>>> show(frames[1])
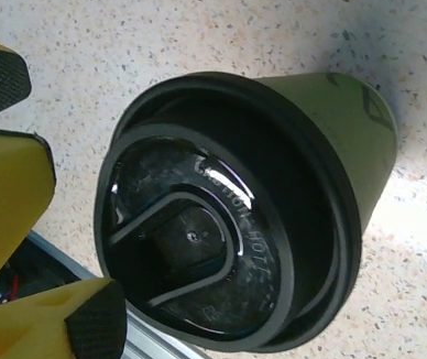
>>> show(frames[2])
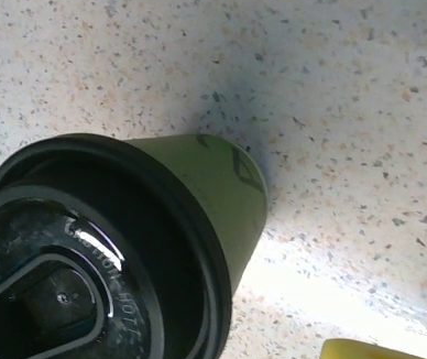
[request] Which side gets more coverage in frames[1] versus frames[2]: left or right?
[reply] left
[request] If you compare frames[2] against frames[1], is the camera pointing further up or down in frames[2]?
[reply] up
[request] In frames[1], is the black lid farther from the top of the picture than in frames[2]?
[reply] no
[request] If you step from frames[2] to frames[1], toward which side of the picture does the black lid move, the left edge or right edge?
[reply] right edge
